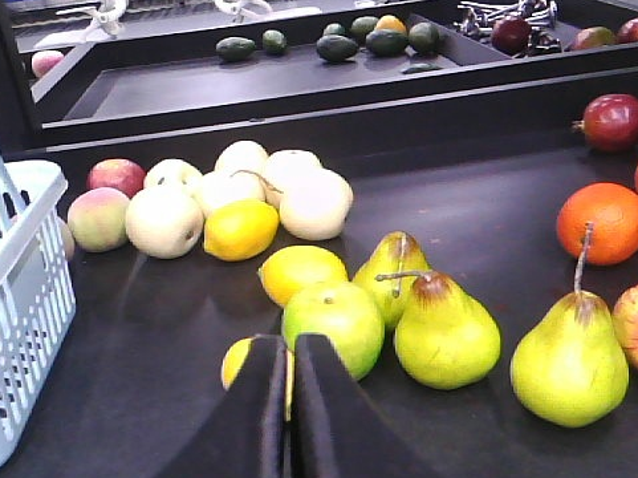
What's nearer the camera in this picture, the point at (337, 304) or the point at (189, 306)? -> The point at (337, 304).
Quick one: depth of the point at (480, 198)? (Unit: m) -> About 0.806 m.
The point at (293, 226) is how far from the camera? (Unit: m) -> About 0.726 m.
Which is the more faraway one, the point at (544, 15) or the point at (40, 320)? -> The point at (544, 15).
